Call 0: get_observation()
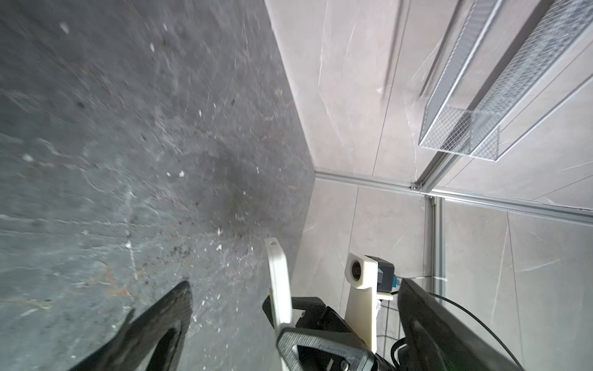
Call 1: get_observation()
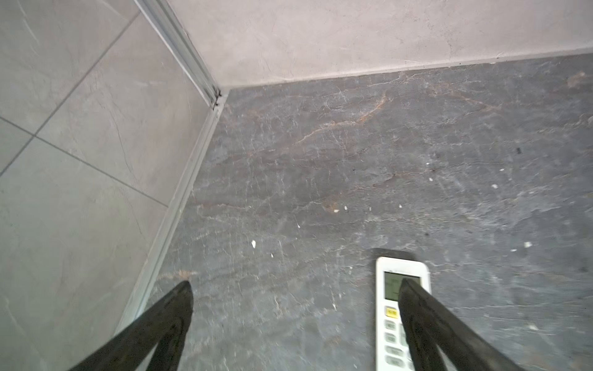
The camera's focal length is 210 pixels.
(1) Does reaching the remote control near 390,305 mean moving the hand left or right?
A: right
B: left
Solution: A
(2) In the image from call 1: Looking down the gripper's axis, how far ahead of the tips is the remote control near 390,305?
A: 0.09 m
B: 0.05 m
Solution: A
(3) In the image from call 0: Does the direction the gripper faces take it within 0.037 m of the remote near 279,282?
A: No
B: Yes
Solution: A
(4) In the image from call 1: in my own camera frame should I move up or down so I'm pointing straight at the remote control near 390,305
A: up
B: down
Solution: B
